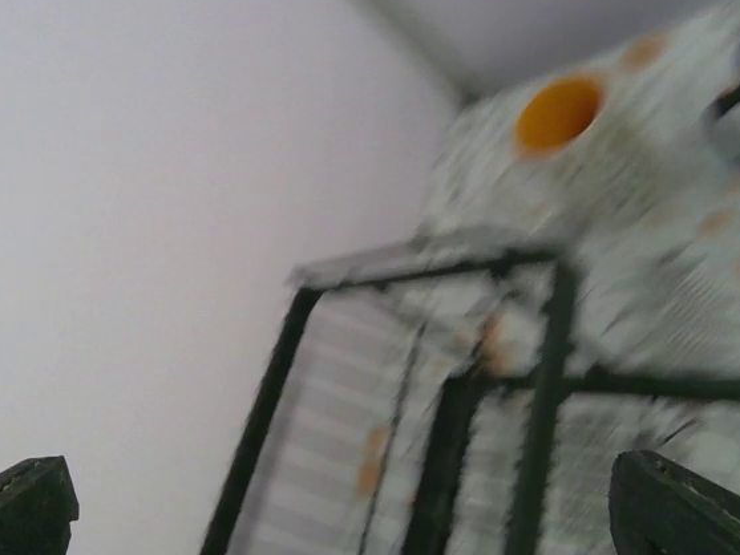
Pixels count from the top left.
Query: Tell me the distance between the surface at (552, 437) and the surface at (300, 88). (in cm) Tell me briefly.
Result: Looks like 52.4 centimetres.
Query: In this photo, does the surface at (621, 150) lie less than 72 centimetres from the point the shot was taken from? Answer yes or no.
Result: yes
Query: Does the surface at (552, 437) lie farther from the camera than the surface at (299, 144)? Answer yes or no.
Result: no
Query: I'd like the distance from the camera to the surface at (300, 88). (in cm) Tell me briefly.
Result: I'd estimate 64.7 centimetres.
